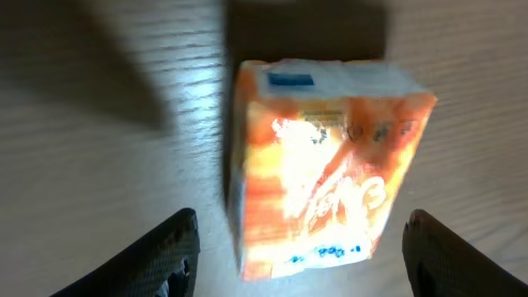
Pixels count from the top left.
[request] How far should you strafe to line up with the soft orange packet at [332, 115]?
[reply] 0.9cm to the right
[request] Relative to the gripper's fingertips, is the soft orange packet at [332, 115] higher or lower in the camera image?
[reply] Higher
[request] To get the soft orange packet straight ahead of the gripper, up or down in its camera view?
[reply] Up
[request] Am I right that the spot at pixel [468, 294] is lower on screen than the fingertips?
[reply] Yes
